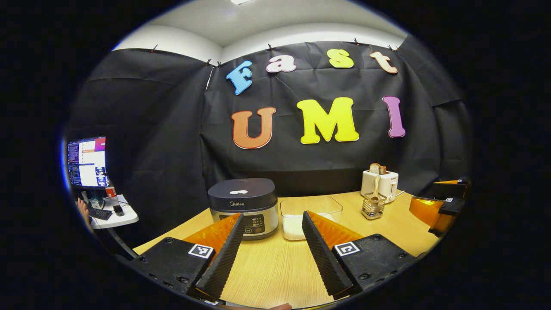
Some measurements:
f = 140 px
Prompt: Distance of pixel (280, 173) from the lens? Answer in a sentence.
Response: The z-distance from the camera to pixel (280, 173) is 0.784m.

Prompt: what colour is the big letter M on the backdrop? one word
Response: Yellow

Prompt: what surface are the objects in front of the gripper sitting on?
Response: a light wooden table

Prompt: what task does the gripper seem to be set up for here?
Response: It looks like a kitchen-style task with the cooker and containers on the table.

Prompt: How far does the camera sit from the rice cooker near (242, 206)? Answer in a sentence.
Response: The z-distance from the camera to the rice cooker near (242, 206) is 0.315m.

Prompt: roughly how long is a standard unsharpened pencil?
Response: about 19 cm

